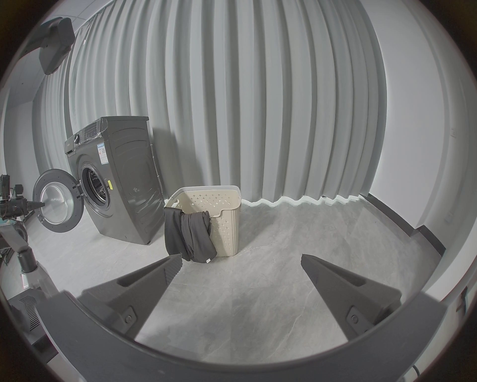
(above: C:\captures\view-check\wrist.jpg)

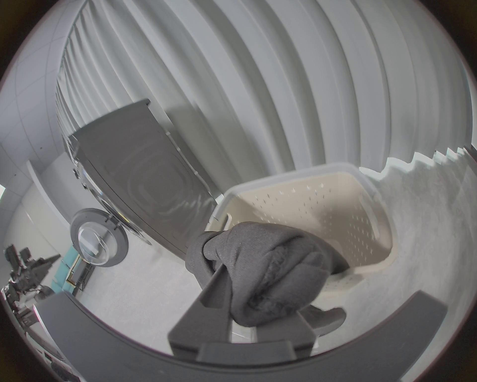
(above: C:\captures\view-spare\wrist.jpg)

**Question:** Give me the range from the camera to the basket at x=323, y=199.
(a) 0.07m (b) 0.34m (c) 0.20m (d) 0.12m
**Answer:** b

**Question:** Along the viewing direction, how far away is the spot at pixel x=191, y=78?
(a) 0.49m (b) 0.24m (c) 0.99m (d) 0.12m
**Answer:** a

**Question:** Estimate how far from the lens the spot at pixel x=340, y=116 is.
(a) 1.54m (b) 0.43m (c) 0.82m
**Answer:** b

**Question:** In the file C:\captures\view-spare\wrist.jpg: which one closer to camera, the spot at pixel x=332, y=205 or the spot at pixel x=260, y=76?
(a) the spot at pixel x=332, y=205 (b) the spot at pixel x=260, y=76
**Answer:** a

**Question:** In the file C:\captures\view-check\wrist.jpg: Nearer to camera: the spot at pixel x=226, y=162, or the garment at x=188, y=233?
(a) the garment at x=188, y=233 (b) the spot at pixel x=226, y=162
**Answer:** a

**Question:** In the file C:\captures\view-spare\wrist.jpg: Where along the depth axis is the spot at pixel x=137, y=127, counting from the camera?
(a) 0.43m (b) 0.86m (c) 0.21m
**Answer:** a

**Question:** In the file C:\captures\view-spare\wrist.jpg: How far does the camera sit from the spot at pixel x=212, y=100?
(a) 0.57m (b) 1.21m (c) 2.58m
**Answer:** a

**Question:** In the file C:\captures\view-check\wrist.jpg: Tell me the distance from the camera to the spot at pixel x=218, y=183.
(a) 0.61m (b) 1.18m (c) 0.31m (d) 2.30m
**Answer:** b

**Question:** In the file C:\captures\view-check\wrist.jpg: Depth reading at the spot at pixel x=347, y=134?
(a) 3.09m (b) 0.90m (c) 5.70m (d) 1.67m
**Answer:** b

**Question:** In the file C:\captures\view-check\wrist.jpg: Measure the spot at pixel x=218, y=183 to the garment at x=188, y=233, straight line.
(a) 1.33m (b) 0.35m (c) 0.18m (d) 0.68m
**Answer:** d

